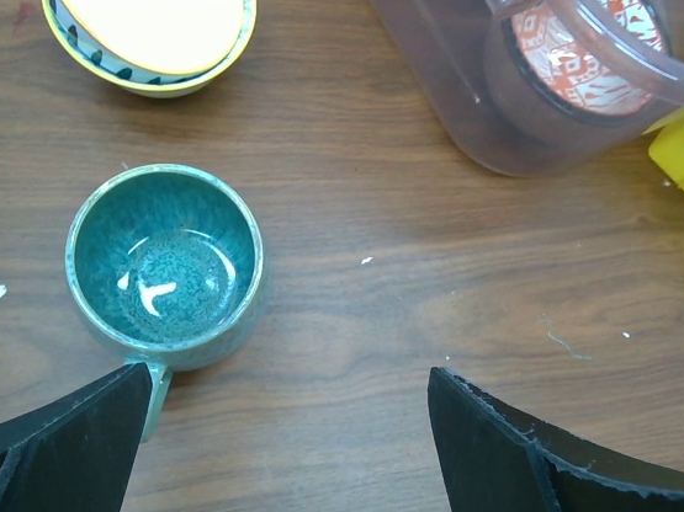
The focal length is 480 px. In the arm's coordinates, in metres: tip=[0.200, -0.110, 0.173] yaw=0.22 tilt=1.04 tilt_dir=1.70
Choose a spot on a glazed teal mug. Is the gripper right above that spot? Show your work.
Glazed teal mug: at (166, 273)
Going straight down, the gripper lands at: (255, 386)
Error right in the image: about -0.057 m
Error up in the image: about 0.068 m
Image right, in the arm's axes = (cos(yaw), sin(yaw)) = (cos(0.22), sin(0.22)) = (0.976, 0.218)
Image up, in the arm's axes = (-sin(yaw), cos(yaw)) = (-0.218, 0.976)
Move = error right * image right + error up * image up = -0.057 * (0.976, 0.218) + 0.068 * (-0.218, 0.976) = (-0.070, 0.054) m
New position = tip + move = (0.200, -0.110) + (-0.070, 0.054) = (0.130, -0.056) m
Length of the move = sqrt((-0.070)^2 + 0.054^2) = 0.088 m
Lined up (within 0.02 m)? 0.088 >= 0.02, so no
